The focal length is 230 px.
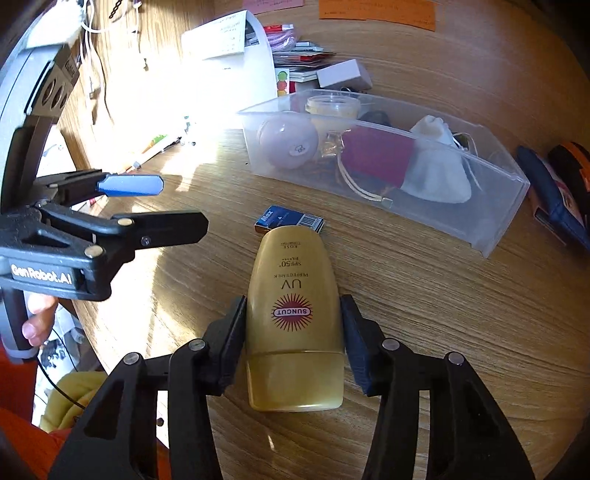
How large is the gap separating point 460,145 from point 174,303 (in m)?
0.299

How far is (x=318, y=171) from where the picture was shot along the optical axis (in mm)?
200

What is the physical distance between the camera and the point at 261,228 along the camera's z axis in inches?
6.89

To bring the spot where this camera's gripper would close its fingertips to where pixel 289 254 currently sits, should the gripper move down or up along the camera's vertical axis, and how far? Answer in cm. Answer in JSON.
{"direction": "up", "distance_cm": 3.2}

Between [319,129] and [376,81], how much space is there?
281mm

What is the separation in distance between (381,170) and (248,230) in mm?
117

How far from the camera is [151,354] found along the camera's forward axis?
114mm

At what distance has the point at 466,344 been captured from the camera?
10.3cm

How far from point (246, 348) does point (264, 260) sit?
45 mm

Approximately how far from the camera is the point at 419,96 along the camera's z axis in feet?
0.951

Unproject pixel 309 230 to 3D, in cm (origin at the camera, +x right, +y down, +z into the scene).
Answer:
(1.0, -0.9, 13.4)

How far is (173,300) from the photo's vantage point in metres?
0.142

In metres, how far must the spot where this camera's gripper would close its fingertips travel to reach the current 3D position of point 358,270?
0.052

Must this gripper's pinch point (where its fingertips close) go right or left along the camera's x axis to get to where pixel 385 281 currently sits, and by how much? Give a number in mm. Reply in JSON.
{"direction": "right", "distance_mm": 61}

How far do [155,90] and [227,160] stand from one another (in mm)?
270

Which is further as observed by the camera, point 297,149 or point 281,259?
point 297,149

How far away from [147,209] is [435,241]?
295 millimetres

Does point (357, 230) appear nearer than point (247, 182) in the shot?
Yes

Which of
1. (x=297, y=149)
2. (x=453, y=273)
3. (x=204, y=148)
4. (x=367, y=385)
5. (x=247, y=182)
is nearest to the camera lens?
(x=367, y=385)

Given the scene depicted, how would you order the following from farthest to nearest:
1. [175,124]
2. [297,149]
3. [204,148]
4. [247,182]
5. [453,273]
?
1. [175,124]
2. [204,148]
3. [247,182]
4. [297,149]
5. [453,273]

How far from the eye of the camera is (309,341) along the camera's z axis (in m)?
0.089

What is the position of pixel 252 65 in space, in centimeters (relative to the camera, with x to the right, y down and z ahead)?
(-6.4, -28.6, 27.6)

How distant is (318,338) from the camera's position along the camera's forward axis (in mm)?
90

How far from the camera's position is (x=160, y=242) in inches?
4.75

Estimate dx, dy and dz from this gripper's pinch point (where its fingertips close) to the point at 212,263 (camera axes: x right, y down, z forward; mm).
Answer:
(-60, -24, 34)

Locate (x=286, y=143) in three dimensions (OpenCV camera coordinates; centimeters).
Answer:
(-0.5, -9.3, 19.3)
